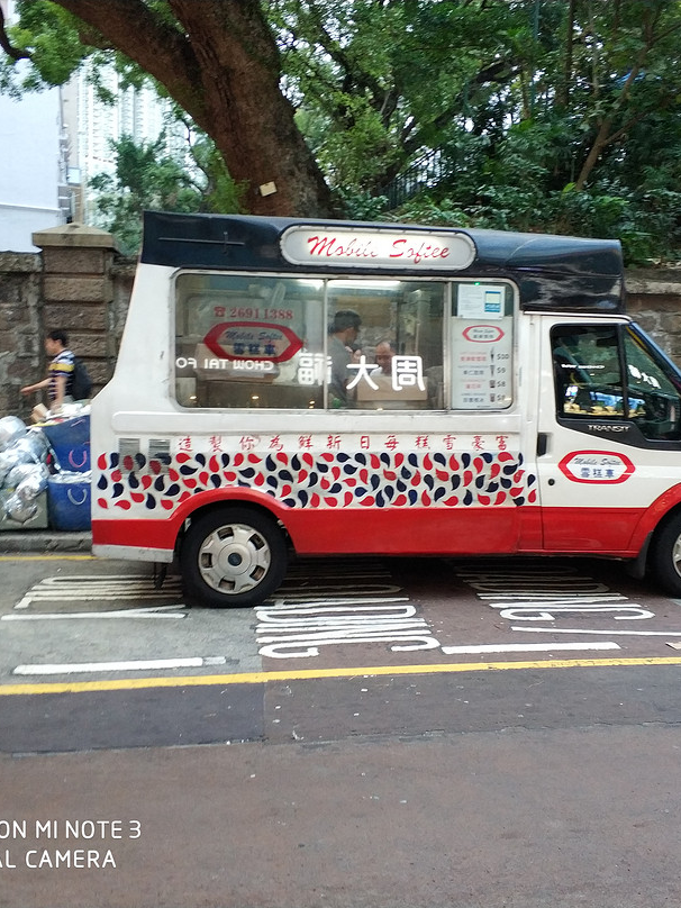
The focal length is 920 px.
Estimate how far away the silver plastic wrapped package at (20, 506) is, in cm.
775.0
